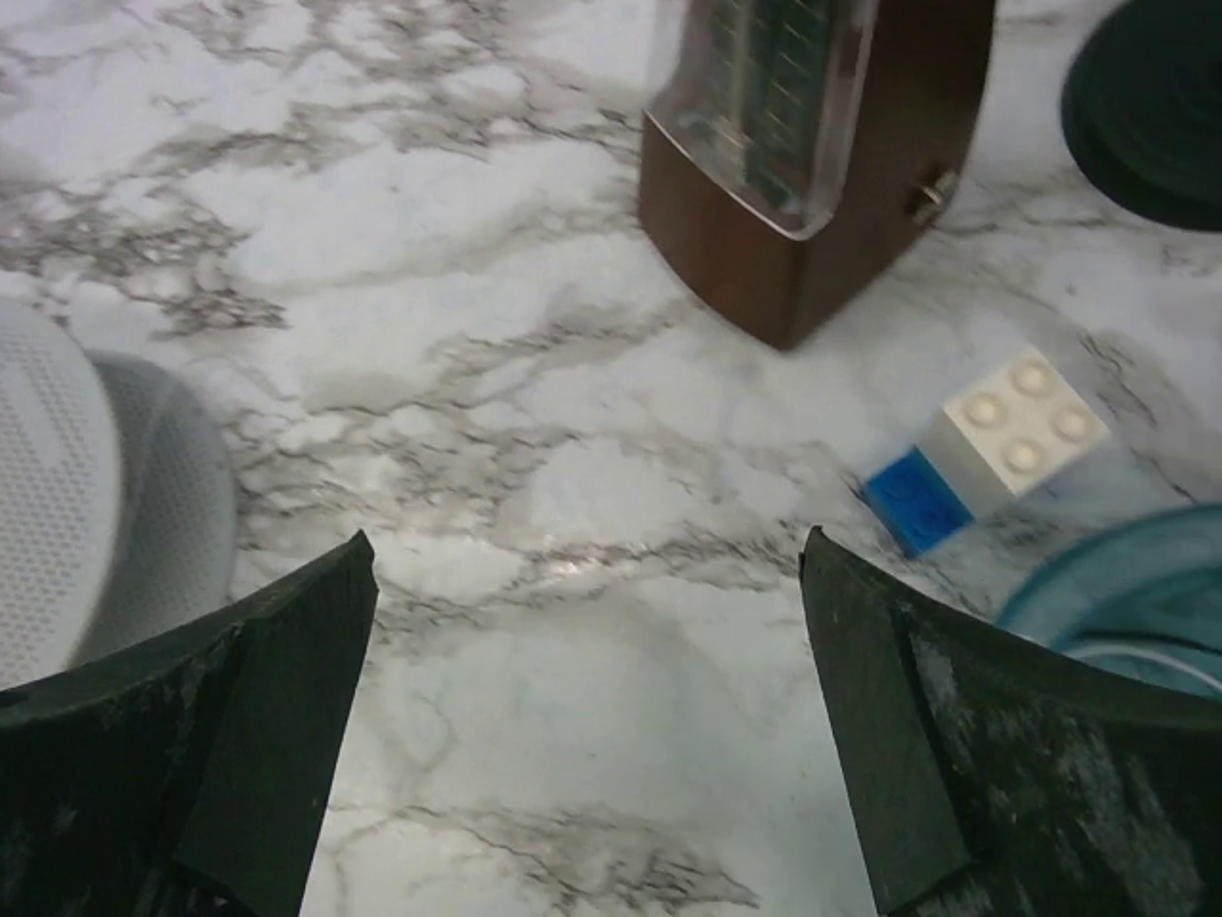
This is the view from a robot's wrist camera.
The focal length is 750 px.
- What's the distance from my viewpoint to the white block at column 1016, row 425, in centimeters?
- About 20.3 centimeters.
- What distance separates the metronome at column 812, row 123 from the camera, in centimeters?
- Approximately 21.0 centimeters.
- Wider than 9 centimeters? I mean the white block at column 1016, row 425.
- Nope.
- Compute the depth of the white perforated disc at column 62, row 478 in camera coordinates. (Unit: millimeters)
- 270 millimeters.
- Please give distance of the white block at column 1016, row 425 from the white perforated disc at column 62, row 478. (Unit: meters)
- approx 0.319 meters
